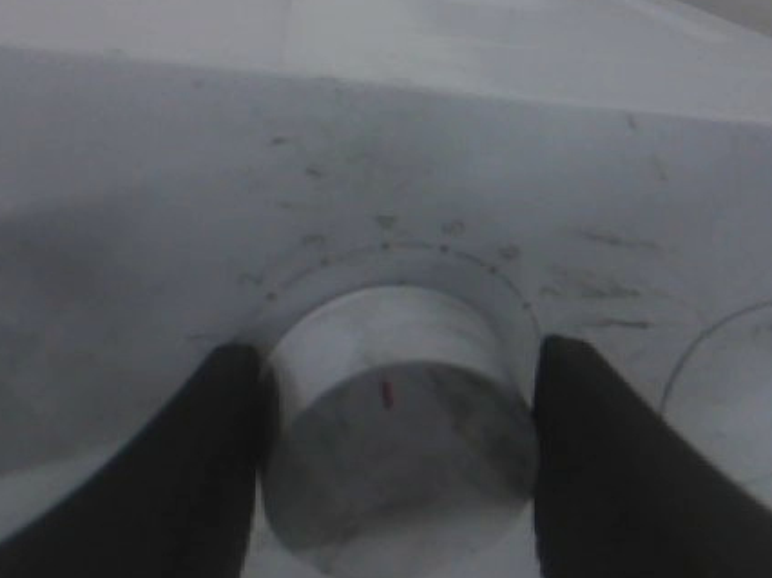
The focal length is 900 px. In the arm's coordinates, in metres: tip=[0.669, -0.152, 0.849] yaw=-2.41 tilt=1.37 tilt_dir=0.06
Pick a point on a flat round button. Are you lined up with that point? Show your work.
Flat round button: at (760, 388)
Going straight down, the gripper lands at: (394, 409)
Offset right in the picture ≈ -0.011 m (measured in the arm's xy plane; from this camera angle, the point appears right of the landing spot)
Offset up in the picture ≈ 0.004 m
Picture right, in the arm's axes = (cos(yaw), sin(yaw)) = (cos(-2.41), sin(-2.41)) = (-0.744, -0.668)
Picture up, in the arm's axes = (-sin(yaw), cos(yaw)) = (0.668, -0.744)
Move = offset right · picture right + offset up · picture up = -0.011 · (-0.744, -0.668) + 0.004 · (0.668, -0.744) = (0.011, 0.004) m
Goal = tip + move = (0.669, -0.152) + (0.011, 0.004) = (0.680, -0.148) m
Length of the move = √(0.011² + 0.004²) = 0.012 m
Lined up (within 0.02 m)? 0.012 < 0.02, so yes
